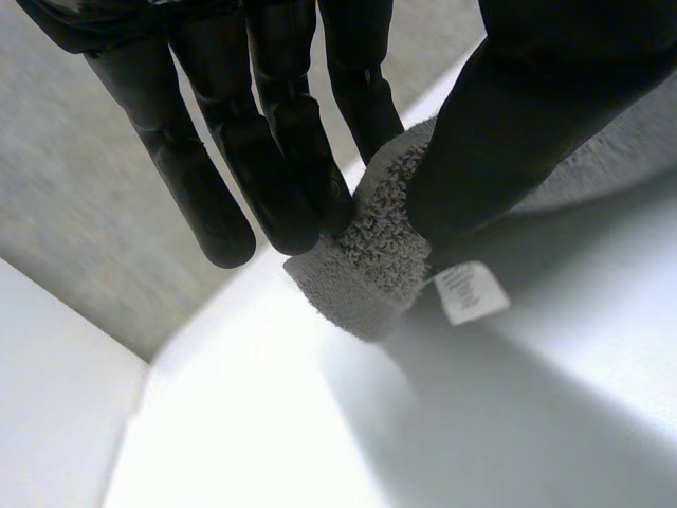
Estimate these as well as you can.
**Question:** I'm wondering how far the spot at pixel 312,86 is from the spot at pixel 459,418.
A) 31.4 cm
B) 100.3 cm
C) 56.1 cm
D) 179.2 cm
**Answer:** C)

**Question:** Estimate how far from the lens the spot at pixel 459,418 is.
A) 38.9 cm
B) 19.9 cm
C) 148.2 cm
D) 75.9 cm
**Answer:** B)

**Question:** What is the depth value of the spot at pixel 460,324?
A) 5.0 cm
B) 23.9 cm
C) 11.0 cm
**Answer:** B)

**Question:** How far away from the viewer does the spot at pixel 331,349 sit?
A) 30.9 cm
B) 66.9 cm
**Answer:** A)

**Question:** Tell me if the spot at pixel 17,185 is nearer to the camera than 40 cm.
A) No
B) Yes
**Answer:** A)

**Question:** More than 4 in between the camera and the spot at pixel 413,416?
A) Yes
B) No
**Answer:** A)

